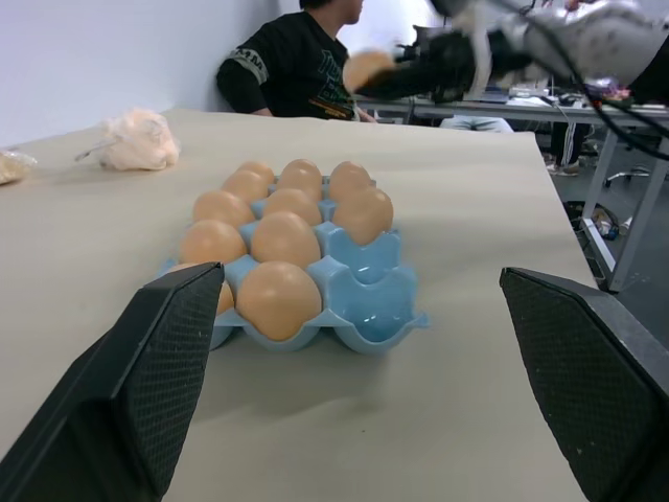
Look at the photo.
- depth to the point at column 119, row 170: 51 cm
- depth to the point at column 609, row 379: 6 cm
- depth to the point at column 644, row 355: 6 cm
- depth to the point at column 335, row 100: 122 cm
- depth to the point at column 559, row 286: 8 cm
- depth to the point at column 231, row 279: 22 cm
